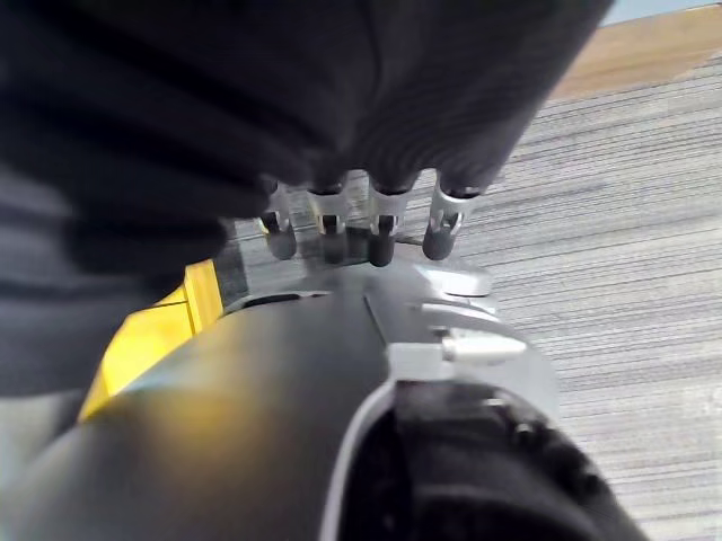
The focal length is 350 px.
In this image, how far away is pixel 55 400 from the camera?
0.228 feet

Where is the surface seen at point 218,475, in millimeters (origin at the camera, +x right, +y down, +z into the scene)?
(-17, 25, 47)

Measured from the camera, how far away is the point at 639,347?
61.6 cm

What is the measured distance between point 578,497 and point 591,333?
0.71m

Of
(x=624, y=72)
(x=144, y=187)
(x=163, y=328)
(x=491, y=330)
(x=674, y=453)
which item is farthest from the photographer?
(x=674, y=453)

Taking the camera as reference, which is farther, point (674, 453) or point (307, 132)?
point (674, 453)

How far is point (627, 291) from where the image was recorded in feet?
1.99

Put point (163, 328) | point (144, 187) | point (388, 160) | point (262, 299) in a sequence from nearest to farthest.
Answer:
point (144, 187)
point (388, 160)
point (262, 299)
point (163, 328)

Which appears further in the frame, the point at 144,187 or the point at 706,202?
the point at 706,202

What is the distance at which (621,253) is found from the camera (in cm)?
60.1

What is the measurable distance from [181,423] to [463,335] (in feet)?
0.25

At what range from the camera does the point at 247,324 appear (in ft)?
0.28

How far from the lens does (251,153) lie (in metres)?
0.06

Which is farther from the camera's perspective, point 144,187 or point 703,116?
point 703,116

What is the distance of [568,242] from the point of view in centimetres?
61.0

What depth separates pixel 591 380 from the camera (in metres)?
0.63

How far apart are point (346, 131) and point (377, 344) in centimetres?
4.6

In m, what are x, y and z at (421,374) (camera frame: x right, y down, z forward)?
(0.015, 0.017, 0.069)

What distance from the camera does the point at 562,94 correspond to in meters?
0.58

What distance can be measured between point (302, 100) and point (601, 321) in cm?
72.4

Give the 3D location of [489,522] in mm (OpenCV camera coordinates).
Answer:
(14, 23, 34)

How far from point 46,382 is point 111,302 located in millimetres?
19

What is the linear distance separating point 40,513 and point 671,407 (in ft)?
2.82
